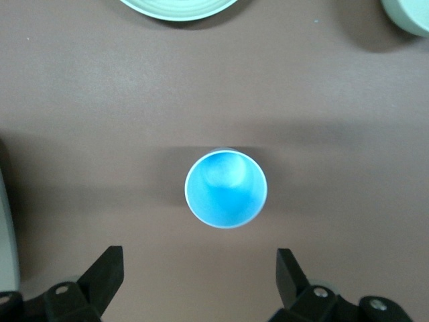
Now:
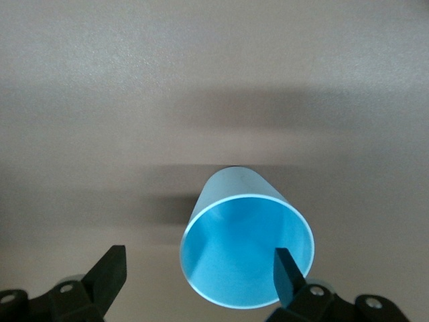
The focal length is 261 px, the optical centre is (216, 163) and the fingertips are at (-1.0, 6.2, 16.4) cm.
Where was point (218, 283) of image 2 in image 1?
[212, 214]
